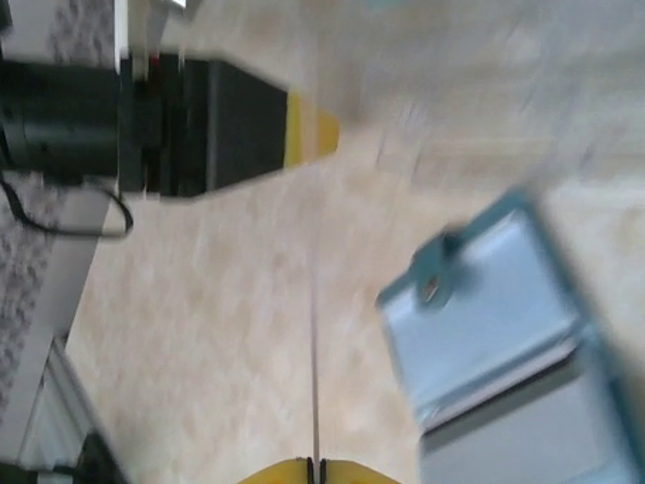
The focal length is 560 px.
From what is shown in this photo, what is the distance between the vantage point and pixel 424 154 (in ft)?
1.069

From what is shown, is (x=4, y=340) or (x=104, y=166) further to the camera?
(x=4, y=340)

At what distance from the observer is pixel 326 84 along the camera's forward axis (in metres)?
0.410

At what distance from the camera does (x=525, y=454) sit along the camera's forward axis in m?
0.218

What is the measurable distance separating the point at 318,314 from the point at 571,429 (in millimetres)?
186

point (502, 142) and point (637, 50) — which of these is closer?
point (637, 50)

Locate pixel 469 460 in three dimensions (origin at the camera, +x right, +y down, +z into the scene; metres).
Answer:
(0.065, 0.096, 0.238)

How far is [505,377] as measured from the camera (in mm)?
247

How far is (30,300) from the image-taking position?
0.724 metres

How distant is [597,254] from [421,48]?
0.562 feet

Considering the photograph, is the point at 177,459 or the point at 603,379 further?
the point at 177,459

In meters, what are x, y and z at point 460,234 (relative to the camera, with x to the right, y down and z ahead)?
(0.071, -0.004, 0.290)

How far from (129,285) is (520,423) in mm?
478

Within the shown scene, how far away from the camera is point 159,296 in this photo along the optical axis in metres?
0.543

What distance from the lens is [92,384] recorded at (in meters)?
0.631

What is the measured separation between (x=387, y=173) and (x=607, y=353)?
0.545 ft

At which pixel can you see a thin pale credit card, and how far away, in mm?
[315, 360], 359 mm

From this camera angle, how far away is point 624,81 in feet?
0.815
